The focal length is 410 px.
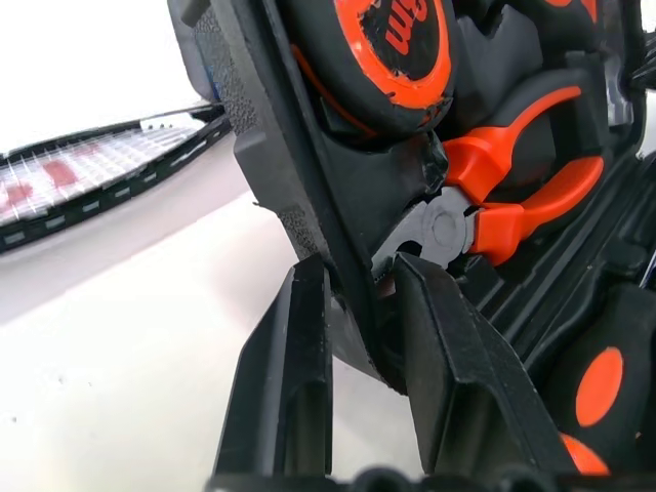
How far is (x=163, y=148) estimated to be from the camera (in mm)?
333

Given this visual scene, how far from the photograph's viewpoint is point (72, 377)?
15.3 centimetres

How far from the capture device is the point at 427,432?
0.069 meters

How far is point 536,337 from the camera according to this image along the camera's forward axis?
120mm

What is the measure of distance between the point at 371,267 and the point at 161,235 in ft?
0.583

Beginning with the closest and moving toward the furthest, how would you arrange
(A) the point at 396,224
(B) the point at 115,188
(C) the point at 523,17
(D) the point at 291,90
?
(D) the point at 291,90
(A) the point at 396,224
(C) the point at 523,17
(B) the point at 115,188

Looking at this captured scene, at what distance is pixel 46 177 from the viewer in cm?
31.5

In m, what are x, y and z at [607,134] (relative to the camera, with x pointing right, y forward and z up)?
(0.105, 0.151, 0.042)

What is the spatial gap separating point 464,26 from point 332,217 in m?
0.075

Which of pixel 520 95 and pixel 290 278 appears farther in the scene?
pixel 520 95

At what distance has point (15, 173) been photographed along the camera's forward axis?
1.089 ft

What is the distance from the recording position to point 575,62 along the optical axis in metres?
0.142

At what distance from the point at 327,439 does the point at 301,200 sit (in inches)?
1.86

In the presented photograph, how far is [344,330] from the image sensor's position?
3.89 inches

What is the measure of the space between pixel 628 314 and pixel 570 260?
0.077ft

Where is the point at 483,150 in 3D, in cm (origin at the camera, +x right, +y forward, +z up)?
(4.5, 11.7, 2.8)

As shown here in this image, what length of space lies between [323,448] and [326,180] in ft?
0.165

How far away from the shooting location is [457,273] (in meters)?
0.120

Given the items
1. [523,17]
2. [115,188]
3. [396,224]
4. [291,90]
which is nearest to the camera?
[291,90]

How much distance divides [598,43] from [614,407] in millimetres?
127

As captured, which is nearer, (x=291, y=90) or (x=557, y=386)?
(x=291, y=90)

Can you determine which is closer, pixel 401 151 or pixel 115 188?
pixel 401 151

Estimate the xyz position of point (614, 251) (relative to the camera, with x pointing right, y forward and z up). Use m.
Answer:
(0.102, 0.143, -0.002)
